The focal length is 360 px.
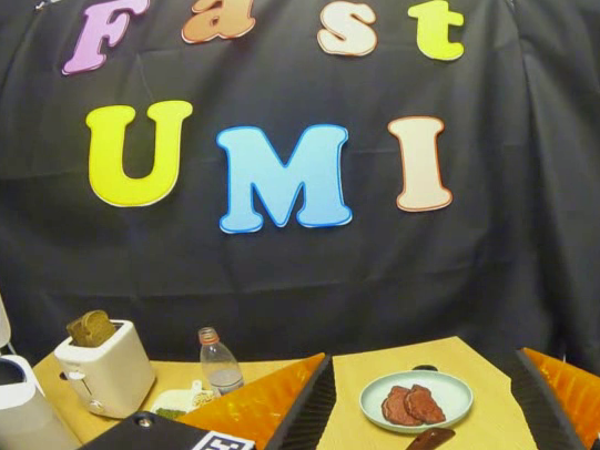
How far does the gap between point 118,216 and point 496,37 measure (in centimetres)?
137.7

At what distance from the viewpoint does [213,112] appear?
94.6 cm

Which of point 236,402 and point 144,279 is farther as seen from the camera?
point 144,279

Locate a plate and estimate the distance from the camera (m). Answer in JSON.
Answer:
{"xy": [416, 401], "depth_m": 0.517}

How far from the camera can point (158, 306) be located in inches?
37.99

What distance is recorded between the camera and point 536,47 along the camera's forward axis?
2.845 ft

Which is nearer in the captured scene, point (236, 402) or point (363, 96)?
point (236, 402)

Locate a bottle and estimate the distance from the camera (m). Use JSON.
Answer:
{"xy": [217, 361], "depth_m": 0.529}

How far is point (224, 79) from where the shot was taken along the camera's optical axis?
0.941 m

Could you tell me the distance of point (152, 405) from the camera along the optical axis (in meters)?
0.610

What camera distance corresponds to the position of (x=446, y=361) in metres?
0.667

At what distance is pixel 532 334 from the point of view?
793 mm

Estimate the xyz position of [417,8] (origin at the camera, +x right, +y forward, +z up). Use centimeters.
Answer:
(32.7, 94.6, 82.0)

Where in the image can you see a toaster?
[103,375]

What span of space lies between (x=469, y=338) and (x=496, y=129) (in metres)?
0.733

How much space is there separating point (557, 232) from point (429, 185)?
15.09 inches

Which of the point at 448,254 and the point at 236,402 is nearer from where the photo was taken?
the point at 236,402

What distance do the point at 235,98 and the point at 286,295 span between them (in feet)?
2.043

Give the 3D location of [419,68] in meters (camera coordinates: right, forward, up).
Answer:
(0.334, 0.951, 0.543)

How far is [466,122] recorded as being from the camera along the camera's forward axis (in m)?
0.934
